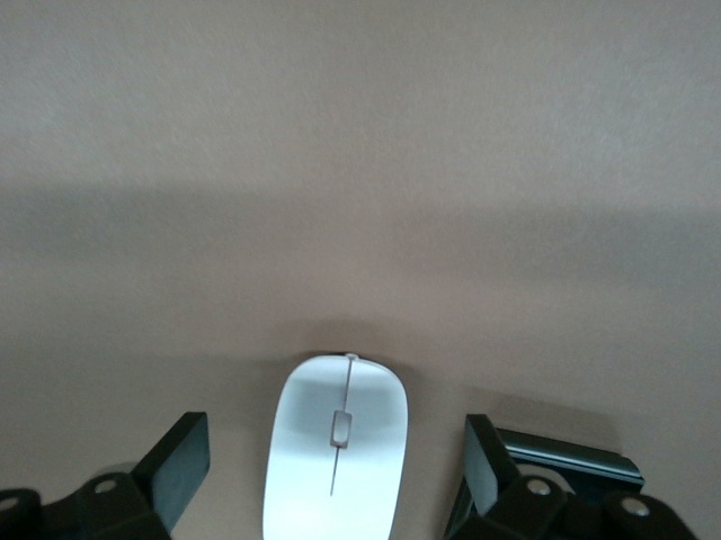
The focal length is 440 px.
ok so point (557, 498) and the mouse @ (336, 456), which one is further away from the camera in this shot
mouse @ (336, 456)
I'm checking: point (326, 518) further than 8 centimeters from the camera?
yes
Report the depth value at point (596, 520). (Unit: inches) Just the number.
4.0
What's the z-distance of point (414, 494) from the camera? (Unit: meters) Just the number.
0.208
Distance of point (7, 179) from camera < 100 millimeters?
no
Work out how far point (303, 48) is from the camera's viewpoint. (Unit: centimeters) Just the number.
16.6
